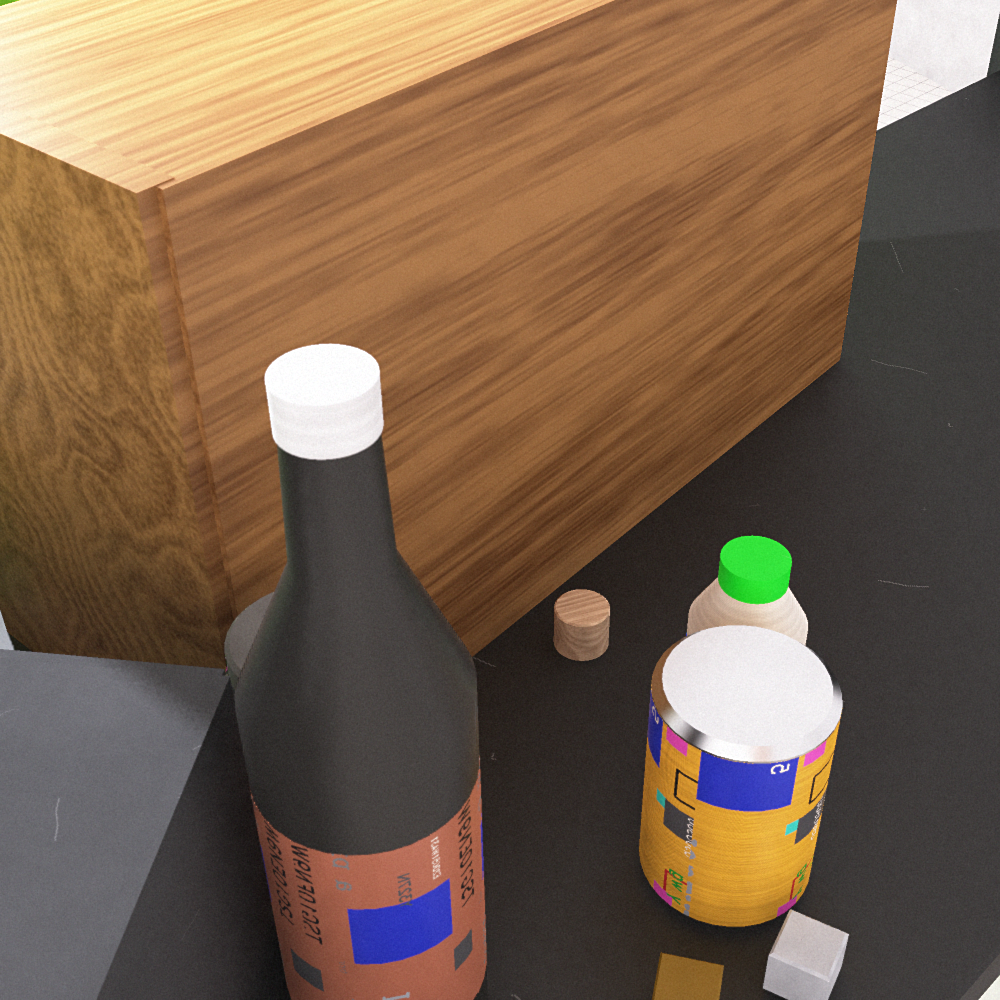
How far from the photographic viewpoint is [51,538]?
623 mm

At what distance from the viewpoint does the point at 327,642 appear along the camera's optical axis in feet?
1.287

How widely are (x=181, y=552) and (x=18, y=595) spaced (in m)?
0.191

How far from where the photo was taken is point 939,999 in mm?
548

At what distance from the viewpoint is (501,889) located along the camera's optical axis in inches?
23.35

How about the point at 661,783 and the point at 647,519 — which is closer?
the point at 661,783

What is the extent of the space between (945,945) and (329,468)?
362mm

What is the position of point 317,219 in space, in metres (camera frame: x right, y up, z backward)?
(-0.066, 0.101, -0.497)

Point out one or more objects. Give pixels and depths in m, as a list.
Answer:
- can (736,773): 0.514 m
- cylinder (581,624): 0.688 m

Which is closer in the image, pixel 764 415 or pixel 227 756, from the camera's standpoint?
pixel 227 756

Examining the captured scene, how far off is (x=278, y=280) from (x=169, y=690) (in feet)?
0.493

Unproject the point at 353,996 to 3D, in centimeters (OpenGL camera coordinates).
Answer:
(-5.0, -17.0, -47.1)

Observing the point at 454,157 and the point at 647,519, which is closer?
the point at 454,157

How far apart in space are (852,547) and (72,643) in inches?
16.59

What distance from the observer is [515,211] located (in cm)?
58.6

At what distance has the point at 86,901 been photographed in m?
0.389

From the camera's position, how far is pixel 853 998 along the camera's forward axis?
54.9 cm

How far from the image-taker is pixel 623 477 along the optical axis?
29.80 inches
